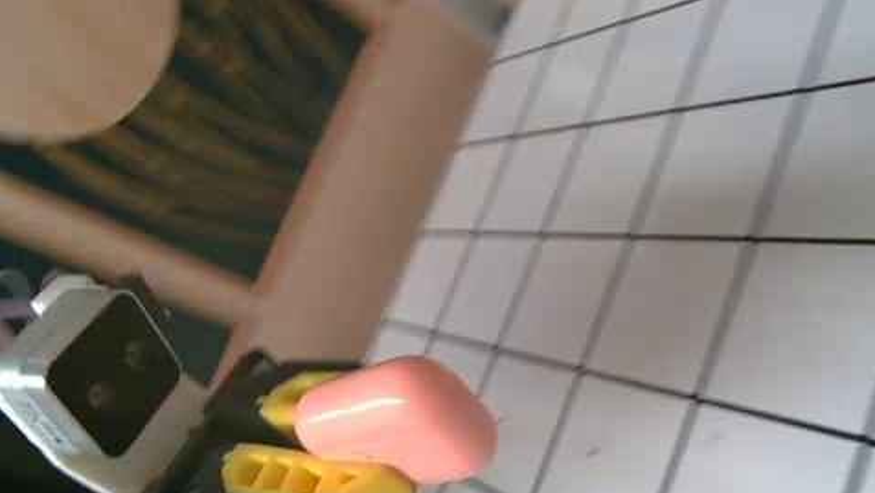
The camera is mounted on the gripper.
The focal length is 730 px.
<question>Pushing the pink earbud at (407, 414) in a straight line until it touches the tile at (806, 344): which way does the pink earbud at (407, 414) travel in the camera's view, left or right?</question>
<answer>right</answer>
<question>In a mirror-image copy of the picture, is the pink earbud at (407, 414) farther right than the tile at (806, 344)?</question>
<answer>yes</answer>
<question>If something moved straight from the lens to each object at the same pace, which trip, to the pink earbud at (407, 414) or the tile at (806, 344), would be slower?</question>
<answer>the tile</answer>
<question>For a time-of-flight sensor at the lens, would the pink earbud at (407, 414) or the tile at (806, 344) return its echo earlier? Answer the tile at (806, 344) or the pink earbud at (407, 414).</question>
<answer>the pink earbud</answer>
